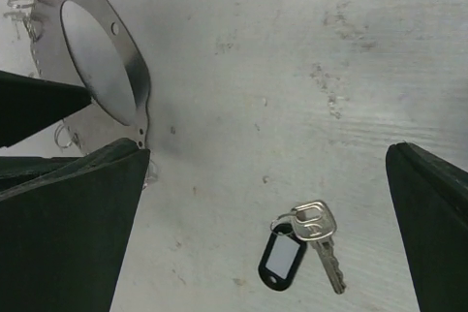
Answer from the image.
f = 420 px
[INFO] camera range to the black key tag seen at (x=286, y=249): 244 millimetres
[INFO] gripper lateral delta to the black key tag seen at (x=286, y=249): 11 millimetres right
